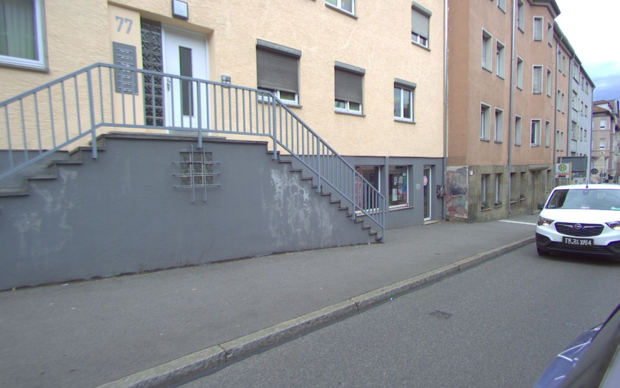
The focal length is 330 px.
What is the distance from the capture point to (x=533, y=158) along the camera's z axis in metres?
20.0

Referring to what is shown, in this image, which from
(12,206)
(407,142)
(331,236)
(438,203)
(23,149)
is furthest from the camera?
(438,203)

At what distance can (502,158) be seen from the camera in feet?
53.8

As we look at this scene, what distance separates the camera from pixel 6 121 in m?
4.64

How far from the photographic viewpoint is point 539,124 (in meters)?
20.2

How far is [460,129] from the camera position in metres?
14.3

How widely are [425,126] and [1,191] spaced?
39.6ft

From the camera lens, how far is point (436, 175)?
13.4 metres

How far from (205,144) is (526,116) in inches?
783

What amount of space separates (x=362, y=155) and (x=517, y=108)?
1239 centimetres

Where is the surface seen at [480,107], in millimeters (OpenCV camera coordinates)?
(7125, -3471, 14011)

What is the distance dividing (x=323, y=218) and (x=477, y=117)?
9.98 metres

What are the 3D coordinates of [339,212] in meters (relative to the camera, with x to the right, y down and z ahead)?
(0.69, 0.42, 7.80)

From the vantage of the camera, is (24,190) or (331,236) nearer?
(24,190)

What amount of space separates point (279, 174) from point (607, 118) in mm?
70052

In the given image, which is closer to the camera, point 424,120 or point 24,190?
point 24,190

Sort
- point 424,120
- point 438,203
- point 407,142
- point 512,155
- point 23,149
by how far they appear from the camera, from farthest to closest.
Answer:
point 512,155
point 438,203
point 424,120
point 407,142
point 23,149

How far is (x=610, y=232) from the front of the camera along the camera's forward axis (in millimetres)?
7208

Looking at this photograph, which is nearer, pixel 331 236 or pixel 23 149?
pixel 23 149

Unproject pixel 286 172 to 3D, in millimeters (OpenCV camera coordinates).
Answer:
(-479, -413, 6701)

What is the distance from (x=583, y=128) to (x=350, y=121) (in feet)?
123

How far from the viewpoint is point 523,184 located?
19989 millimetres

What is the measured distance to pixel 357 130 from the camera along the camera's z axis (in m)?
10.0
